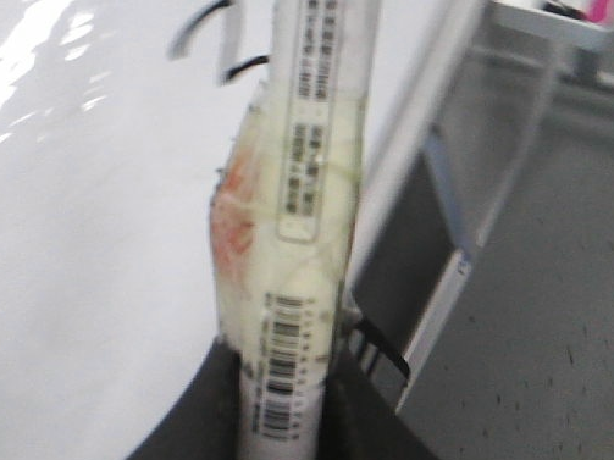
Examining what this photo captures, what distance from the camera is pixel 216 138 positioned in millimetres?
228

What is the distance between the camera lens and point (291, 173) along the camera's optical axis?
8.2 centimetres

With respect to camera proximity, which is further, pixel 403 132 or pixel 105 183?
pixel 403 132

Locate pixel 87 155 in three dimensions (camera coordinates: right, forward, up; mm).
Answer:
(-76, 205, 26)

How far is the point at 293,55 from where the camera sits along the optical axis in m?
0.078

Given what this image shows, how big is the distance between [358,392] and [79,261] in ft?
0.478

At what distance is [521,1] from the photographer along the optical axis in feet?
1.412

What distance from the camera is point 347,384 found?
0.094m

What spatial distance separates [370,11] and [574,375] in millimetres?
1009

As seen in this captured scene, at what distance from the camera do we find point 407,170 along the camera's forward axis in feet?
0.911

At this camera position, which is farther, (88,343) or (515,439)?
(515,439)

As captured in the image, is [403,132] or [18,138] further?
[403,132]

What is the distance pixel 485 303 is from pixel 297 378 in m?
1.010

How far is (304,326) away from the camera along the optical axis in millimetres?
89

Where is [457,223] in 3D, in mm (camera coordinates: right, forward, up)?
(138, 564, 6)

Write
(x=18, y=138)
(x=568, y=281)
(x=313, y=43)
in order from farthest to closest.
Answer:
(x=568, y=281), (x=18, y=138), (x=313, y=43)

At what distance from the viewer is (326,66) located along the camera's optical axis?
78 mm

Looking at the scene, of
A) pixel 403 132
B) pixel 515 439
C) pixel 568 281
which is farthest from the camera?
pixel 568 281

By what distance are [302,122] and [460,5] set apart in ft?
0.758

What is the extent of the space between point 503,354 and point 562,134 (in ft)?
1.372

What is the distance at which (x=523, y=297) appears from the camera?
3.399ft

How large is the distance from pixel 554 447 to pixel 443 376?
7.29 inches

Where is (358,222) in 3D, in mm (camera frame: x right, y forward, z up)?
(23, 266, 3)
